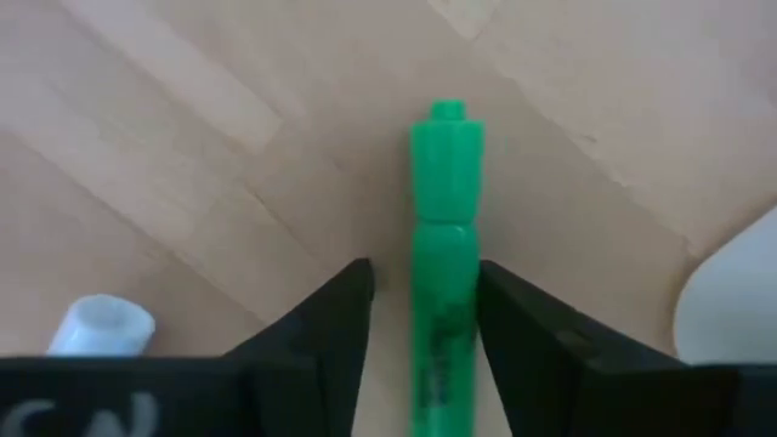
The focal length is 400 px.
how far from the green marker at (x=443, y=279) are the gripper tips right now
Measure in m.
0.016 m
